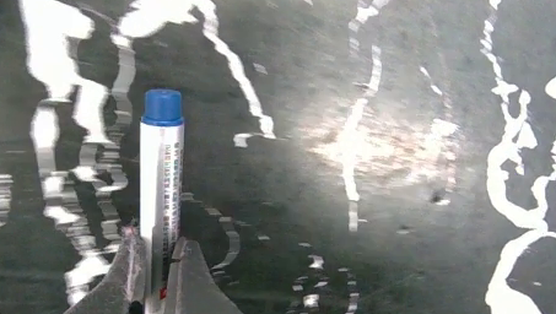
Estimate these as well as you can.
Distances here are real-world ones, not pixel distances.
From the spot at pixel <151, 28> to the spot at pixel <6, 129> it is 5.4 cm.
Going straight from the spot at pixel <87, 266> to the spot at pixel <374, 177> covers 9.4 cm.
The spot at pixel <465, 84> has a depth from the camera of 15.6 cm.
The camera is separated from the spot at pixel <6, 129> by 15.0 cm.
